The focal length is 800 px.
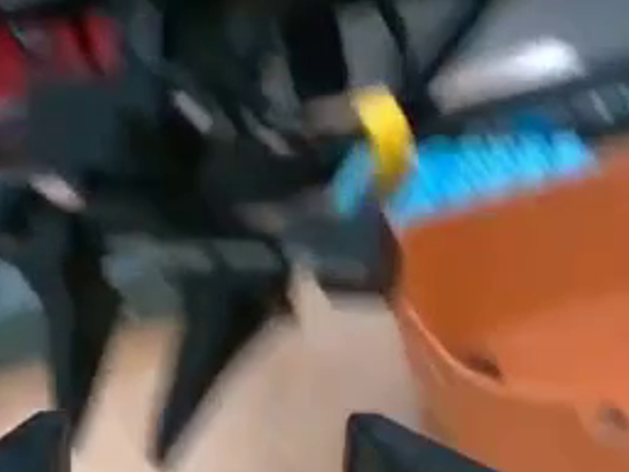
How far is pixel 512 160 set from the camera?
0.56 m

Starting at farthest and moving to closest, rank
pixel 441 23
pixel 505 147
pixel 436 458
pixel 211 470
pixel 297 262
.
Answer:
1. pixel 441 23
2. pixel 505 147
3. pixel 211 470
4. pixel 297 262
5. pixel 436 458

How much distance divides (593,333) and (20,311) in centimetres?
32.2

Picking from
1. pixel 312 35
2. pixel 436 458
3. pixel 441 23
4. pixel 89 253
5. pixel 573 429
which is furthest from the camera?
pixel 312 35

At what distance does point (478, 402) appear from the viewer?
296mm

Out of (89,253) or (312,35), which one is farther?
(312,35)

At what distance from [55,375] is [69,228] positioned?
58 millimetres

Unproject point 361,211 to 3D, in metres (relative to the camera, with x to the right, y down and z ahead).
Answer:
(0.014, -0.008, 0.270)

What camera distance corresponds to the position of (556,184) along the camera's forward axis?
411mm

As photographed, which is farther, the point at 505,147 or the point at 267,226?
the point at 505,147

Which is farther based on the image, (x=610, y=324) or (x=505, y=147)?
(x=505, y=147)

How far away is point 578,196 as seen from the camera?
0.41 meters

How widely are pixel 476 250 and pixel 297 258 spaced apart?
16.4 centimetres

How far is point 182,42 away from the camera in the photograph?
11.37 inches

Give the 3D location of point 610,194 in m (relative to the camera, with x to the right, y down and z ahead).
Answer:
(0.138, -0.018, 0.419)

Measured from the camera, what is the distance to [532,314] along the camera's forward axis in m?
0.43

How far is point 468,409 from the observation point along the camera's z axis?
30.9 cm

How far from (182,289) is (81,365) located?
0.06 m

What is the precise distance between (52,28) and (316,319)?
744mm

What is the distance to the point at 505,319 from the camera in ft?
1.41

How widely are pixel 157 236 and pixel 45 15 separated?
83.5 centimetres

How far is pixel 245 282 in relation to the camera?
0.899 feet

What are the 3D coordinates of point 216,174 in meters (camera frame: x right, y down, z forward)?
(-0.035, -0.022, 0.284)
